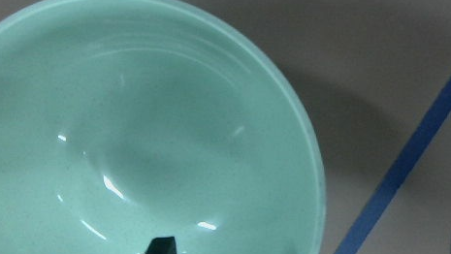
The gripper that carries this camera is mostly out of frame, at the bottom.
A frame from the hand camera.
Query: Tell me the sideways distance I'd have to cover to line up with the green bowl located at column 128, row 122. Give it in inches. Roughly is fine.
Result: left 3 in
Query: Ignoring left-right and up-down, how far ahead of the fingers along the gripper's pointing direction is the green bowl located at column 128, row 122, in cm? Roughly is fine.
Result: about 6 cm
